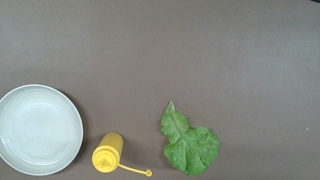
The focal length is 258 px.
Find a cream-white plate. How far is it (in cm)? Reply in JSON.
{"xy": [36, 129], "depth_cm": 56.9}
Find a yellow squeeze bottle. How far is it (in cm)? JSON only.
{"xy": [109, 152], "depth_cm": 42.7}
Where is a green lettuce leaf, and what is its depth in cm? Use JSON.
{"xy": [190, 146], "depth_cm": 56.2}
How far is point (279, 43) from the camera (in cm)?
55.3
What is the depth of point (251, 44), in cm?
55.3
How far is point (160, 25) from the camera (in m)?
0.55
